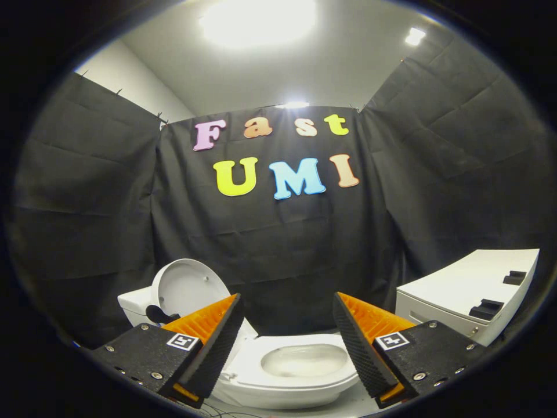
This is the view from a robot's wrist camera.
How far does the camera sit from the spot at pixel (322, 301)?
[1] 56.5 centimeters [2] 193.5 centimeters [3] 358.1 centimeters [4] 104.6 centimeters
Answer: [4] 104.6 centimeters
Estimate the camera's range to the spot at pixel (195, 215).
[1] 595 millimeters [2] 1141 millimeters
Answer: [2] 1141 millimeters
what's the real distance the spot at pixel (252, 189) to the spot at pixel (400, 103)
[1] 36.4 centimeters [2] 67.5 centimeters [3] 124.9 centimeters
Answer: [3] 124.9 centimeters
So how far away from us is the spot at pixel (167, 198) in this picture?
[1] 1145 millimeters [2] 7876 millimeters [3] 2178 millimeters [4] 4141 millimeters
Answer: [1] 1145 millimeters
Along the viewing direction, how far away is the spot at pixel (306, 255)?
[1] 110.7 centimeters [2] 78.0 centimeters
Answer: [1] 110.7 centimeters
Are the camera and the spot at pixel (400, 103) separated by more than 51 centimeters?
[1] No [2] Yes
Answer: [2] Yes
